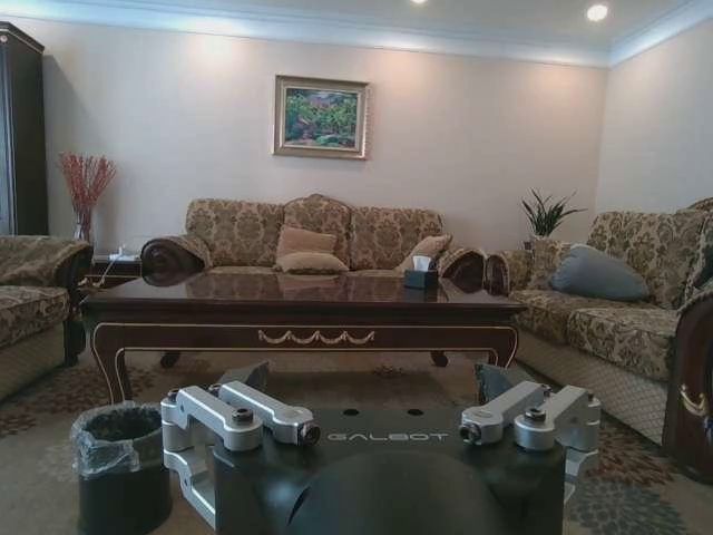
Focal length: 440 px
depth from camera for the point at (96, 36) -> 3451 mm.
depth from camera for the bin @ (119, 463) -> 1045 mm.
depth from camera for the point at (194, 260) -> 2875 mm.
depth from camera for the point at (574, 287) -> 2352 mm.
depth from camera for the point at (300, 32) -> 3636 mm.
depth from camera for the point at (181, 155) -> 3624 mm.
